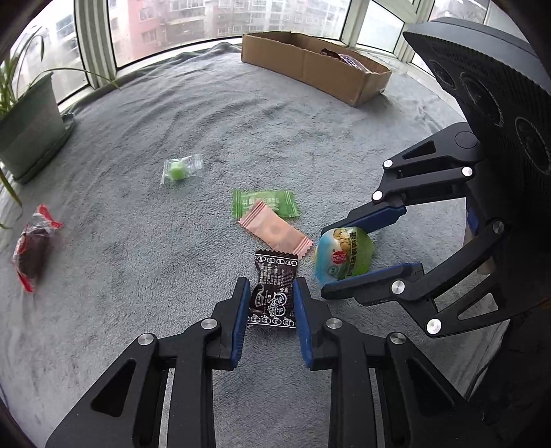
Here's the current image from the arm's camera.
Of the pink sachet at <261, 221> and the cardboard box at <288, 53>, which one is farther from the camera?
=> the cardboard box
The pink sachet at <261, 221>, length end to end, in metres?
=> 0.05 metres
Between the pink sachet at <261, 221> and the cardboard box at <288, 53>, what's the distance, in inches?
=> 12 inches
